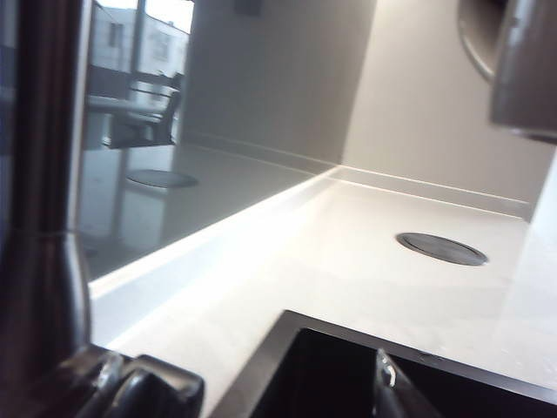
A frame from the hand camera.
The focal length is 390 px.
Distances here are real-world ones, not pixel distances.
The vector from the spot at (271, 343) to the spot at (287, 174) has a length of 45 centimeters.
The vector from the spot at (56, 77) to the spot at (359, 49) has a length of 116 centimeters.
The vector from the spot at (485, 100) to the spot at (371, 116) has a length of 34 centimeters.
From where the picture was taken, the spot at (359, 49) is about 117 centimeters away.
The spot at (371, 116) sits 129 centimeters from the camera.
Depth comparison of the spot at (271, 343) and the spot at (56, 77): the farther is the spot at (271, 343).
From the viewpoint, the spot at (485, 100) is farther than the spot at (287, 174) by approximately 44 centimeters.
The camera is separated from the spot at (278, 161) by 69 centimeters.
